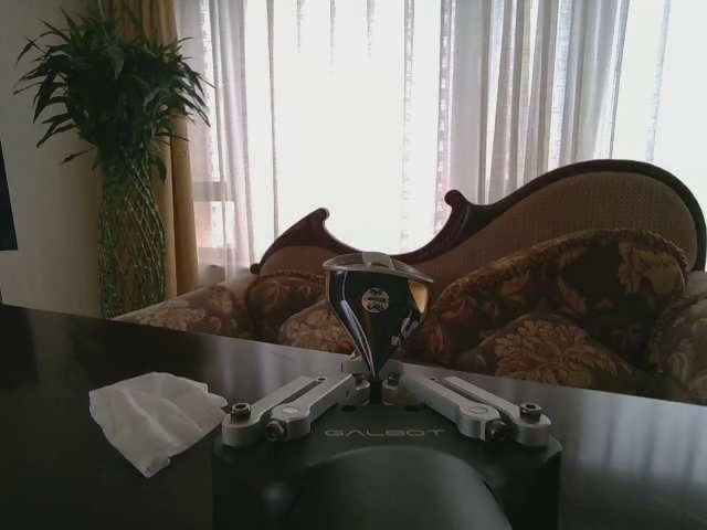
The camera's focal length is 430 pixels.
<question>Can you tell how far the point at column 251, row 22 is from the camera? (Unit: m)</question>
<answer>The camera is separated from the point at column 251, row 22 by 2.32 meters.</answer>
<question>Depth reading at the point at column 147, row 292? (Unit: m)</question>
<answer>In this image, the depth of the point at column 147, row 292 is roughly 2.04 meters.</answer>
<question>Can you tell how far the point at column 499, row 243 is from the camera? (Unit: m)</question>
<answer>The range from the camera to the point at column 499, row 243 is 1.50 meters.</answer>
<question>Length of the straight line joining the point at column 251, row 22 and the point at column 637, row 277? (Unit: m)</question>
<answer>The straight-line distance between the point at column 251, row 22 and the point at column 637, row 277 is 2.22 meters.</answer>
